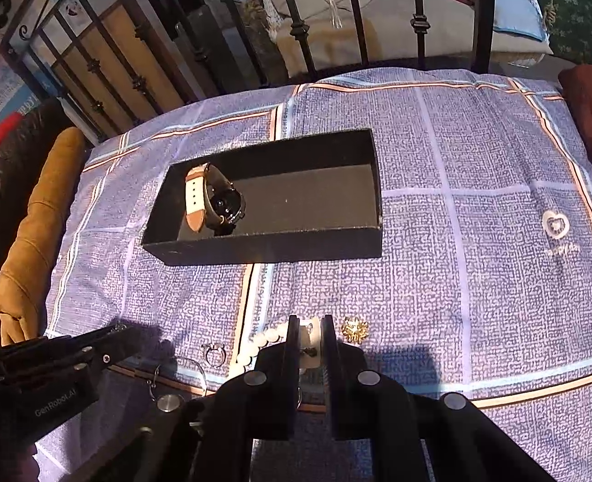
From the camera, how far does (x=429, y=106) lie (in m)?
0.253

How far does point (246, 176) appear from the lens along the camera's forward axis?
27.4 centimetres

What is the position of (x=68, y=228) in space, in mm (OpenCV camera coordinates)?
(-379, -24, 354)

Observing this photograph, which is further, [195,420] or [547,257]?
[547,257]

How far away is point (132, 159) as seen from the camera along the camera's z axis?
1.207 feet

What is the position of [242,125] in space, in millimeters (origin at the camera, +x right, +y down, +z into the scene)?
(-67, -144, 325)

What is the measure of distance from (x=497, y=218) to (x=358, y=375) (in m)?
0.190

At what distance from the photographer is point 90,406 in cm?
19.0

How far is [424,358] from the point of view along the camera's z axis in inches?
6.22

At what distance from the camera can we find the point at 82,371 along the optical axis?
0.309 ft

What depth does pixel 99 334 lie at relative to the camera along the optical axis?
15.7 cm

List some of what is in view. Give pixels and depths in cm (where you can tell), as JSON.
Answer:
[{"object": "small white earring card", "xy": [312, 331]}, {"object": "gold brooch", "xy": [355, 329], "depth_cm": 18.1}]

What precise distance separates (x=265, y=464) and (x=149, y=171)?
35.6cm

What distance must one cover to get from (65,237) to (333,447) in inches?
18.65

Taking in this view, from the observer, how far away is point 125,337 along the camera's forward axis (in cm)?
15.3

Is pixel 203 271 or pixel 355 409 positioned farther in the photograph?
pixel 203 271

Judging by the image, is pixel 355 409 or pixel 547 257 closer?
pixel 355 409

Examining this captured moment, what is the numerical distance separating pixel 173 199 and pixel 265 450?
240mm
